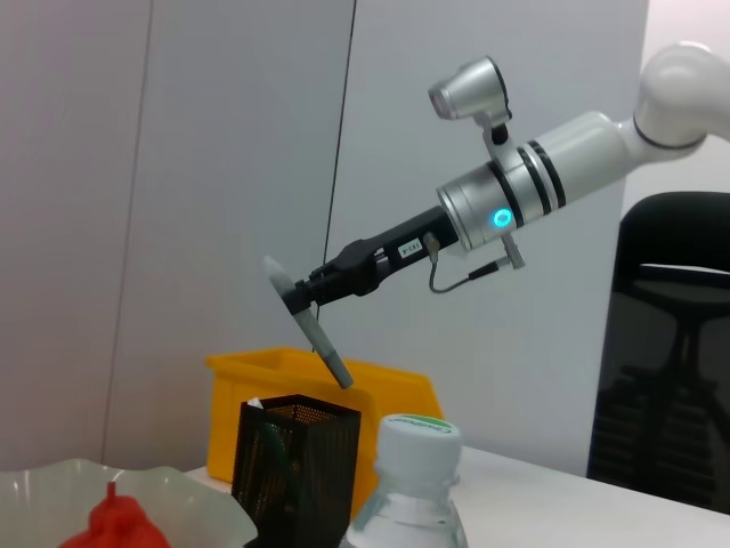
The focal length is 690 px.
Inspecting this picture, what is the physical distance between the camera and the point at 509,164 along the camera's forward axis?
53.1cm

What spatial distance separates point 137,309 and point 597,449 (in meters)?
1.358

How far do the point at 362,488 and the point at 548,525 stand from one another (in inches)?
7.63

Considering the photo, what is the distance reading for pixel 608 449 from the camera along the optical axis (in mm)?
1686

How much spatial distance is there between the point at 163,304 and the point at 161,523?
0.264m

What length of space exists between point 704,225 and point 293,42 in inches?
47.17

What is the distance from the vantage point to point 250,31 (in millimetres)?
794

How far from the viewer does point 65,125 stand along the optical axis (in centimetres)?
58.2

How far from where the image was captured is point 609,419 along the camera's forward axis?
5.583 ft

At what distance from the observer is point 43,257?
576 mm

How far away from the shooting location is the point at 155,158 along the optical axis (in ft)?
2.223

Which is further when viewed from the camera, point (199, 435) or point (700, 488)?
point (700, 488)

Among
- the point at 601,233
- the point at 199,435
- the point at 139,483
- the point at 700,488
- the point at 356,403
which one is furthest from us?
the point at 700,488

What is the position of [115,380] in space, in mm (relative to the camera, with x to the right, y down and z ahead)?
(-229, 99, 663)

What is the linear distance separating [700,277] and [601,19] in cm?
97.4

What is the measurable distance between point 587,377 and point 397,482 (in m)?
0.694

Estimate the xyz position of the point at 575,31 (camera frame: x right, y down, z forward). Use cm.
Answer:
(28.0, -31.4, 89.8)

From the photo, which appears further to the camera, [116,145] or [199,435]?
[199,435]

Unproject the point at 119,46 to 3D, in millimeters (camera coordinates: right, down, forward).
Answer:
(-212, -205, 624)

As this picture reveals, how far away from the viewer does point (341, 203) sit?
39.56 inches

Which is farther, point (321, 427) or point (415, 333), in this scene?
point (415, 333)

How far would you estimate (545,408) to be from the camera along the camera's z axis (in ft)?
2.963

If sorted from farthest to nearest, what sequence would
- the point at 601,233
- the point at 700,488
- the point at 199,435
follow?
the point at 700,488 → the point at 601,233 → the point at 199,435
